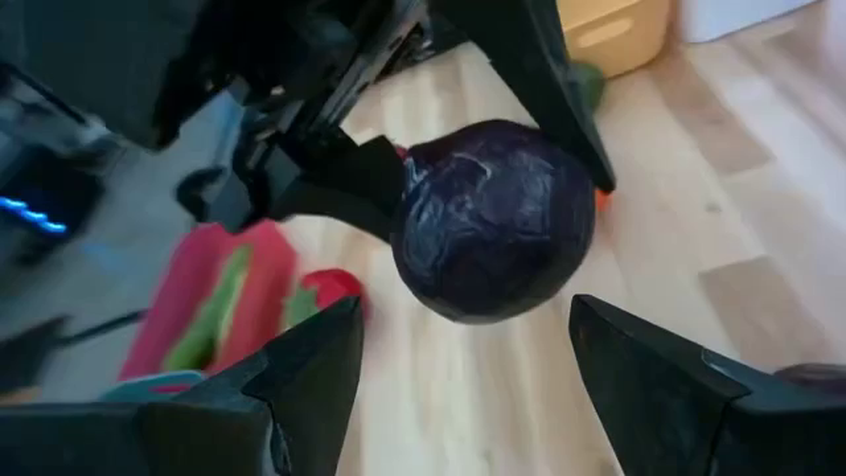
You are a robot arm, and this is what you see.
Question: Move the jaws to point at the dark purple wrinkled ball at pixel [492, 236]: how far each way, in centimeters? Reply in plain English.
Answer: Needs 0.6cm to the right and 2.1cm up to point at the dark purple wrinkled ball at pixel [492, 236].

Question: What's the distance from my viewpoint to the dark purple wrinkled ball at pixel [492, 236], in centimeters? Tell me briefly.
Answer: Somewhere near 10.6cm.

